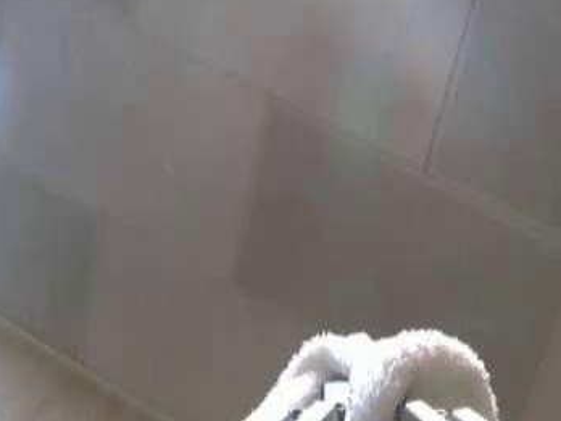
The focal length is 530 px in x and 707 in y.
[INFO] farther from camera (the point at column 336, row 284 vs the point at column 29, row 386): the point at column 29, row 386
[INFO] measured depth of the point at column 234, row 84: 1015 millimeters
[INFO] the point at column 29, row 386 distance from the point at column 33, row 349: 91 millimeters
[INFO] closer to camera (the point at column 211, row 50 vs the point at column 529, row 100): the point at column 529, row 100
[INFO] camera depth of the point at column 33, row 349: 1242 millimeters
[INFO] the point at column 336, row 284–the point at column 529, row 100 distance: 426 millimeters
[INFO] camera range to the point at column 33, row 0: 1130 millimeters
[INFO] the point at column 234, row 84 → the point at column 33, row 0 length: 453 millimeters
